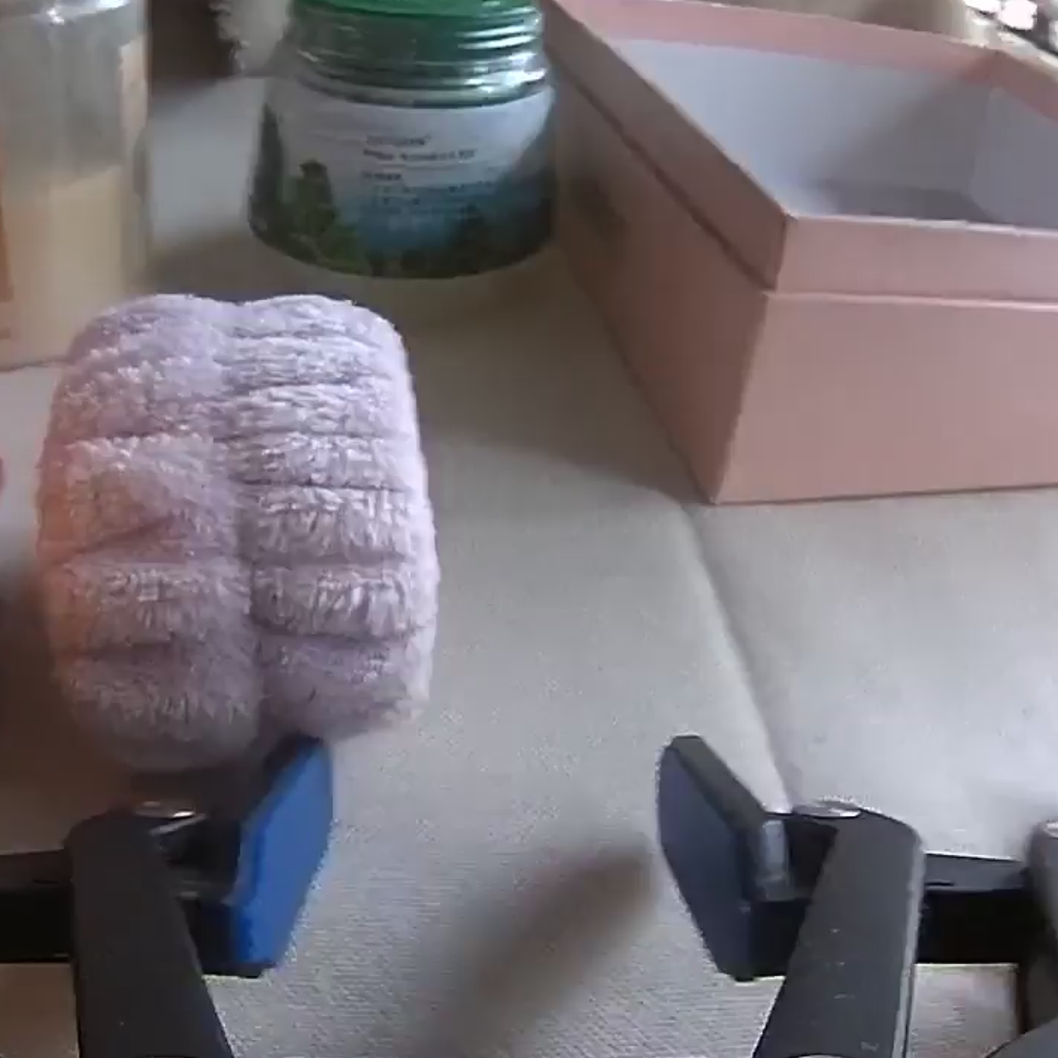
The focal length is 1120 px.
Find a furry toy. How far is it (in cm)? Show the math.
Pixel: (235, 485)
Edge pixels: (39, 549), (428, 497)
Size in pixels = √((428 - 39)² + (549 - 497)²) = 392 px
Actual size ≈ 5.2 cm
Distance = focal length · actual size / size in pixels = 1120 · 5.2 / 392 = 14.9 cm
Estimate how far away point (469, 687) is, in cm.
18.8
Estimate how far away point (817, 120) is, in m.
0.389
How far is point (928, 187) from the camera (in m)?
0.415
